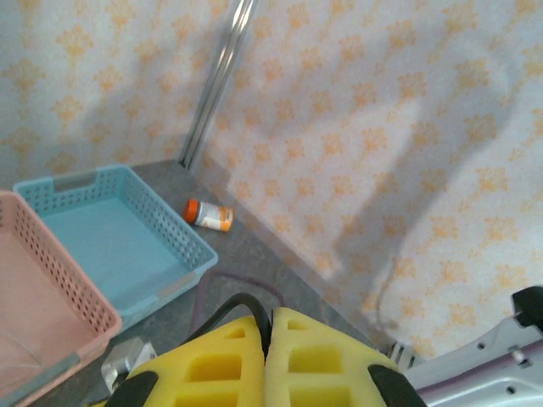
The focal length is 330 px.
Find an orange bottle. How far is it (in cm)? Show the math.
Position in the image: (202, 214)
Edges: (185, 209), (232, 221)
Size in the image = √((232 − 185)² + (221 − 209)²) = 49 px
Physical size ≈ 10.8 cm
Distance = focal length × physical size / size in the image = 330 × 10.8 / 49 = 72.7 cm
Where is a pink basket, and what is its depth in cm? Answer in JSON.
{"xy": [59, 324], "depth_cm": 47.4}
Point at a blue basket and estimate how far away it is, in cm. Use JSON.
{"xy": [142, 254], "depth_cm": 63.3}
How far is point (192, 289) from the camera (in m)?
0.628
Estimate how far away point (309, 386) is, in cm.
5.8
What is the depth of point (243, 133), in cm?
86.0
